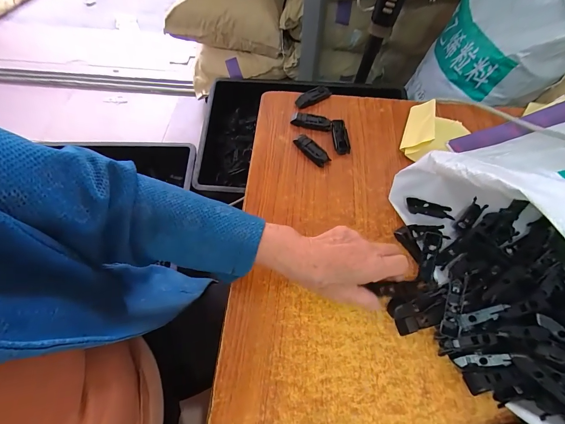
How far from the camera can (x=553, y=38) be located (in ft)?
1.873

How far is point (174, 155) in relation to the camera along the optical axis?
32.98 inches

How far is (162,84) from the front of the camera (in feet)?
4.433

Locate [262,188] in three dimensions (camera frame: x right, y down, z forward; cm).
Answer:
(-2.9, -3.4, 43.6)

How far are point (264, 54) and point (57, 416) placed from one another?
125.0 cm

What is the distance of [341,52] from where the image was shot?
1173 mm

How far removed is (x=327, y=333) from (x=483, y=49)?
2.315ft

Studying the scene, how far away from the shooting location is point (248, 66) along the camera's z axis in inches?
49.40

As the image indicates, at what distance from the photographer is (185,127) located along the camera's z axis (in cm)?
137.6

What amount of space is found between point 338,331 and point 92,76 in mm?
1612

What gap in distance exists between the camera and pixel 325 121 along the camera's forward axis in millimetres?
484

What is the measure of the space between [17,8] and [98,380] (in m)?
2.246

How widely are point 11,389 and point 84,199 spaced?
14.2cm

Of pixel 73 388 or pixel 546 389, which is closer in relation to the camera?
pixel 73 388

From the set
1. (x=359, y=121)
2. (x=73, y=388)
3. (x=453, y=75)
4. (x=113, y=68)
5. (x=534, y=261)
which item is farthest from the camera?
(x=113, y=68)

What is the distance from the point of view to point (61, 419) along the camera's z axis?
0.751 feet

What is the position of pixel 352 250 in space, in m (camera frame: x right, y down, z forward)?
(0.075, 0.042, 0.320)

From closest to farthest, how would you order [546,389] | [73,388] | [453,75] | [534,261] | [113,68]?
1. [73,388]
2. [546,389]
3. [534,261]
4. [453,75]
5. [113,68]

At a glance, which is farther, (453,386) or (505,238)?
(505,238)

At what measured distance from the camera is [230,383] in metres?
0.321

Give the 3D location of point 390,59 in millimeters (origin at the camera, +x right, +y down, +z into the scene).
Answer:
(420, -594, 1164)

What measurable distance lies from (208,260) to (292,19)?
40.94 inches

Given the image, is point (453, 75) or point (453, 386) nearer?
point (453, 386)
